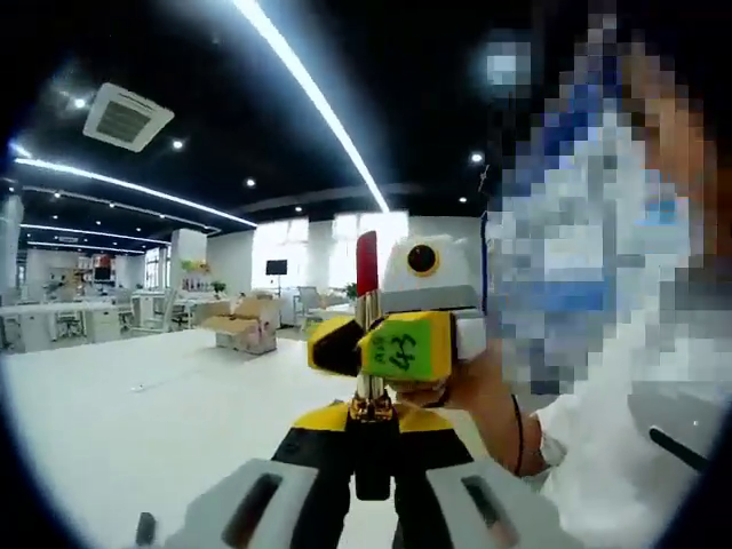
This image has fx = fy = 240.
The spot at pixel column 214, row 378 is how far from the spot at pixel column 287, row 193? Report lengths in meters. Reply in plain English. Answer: The spot at pixel column 287, row 193 and the spot at pixel column 214, row 378 sit about 4.63 m from each other.
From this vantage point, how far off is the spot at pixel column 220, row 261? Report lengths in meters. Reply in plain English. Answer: The image puts the spot at pixel column 220, row 261 at a depth of 5.82 m.
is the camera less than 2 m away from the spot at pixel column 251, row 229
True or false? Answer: false
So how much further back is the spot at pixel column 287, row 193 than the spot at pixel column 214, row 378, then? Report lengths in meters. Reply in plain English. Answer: The depth of the spot at pixel column 287, row 193 exceeds that of the spot at pixel column 214, row 378 by 3.89 m.
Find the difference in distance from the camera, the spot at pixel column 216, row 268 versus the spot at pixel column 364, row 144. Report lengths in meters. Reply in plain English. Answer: From the camera, the spot at pixel column 216, row 268 is more distant than the spot at pixel column 364, row 144 by 2.90 m.
